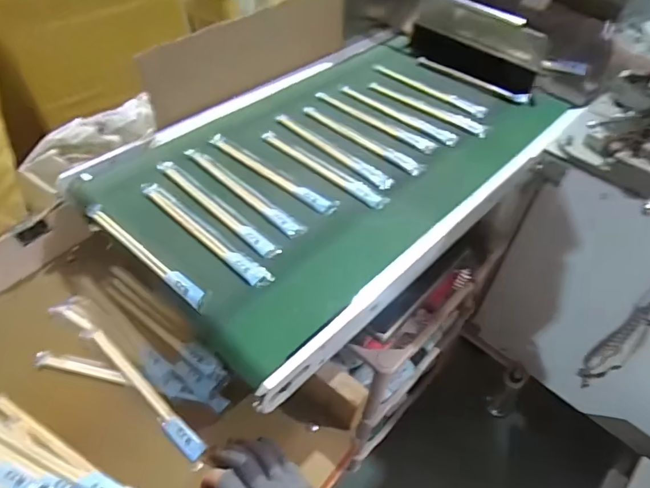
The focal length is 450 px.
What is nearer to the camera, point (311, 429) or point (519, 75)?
point (311, 429)

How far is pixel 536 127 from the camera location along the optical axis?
722mm

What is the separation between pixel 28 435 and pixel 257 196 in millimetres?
361

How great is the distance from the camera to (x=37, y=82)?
38.09 inches

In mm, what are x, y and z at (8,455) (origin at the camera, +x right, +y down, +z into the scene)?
(-319, 214, 456)

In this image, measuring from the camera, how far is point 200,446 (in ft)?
1.628

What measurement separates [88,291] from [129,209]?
0.412ft

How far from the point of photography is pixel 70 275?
0.643 m

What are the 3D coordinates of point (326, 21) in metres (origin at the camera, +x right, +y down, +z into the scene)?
(0.004, -0.406, 0.825)

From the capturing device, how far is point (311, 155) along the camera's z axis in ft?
2.101

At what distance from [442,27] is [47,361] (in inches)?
32.84

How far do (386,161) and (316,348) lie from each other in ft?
0.990

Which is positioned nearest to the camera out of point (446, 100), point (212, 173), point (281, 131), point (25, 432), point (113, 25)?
point (25, 432)

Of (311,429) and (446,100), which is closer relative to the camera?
(311,429)

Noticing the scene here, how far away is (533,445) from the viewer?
0.970 meters

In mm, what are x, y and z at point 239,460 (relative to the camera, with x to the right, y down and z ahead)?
(-84, 213, 445)

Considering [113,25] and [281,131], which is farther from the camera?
[113,25]

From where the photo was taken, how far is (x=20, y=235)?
1.965 feet

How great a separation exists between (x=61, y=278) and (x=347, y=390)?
440mm

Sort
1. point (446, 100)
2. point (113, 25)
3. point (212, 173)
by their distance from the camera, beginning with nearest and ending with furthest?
point (212, 173)
point (446, 100)
point (113, 25)

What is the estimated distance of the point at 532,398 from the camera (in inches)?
39.92

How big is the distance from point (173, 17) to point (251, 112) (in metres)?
0.573

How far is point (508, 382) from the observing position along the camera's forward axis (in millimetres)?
952
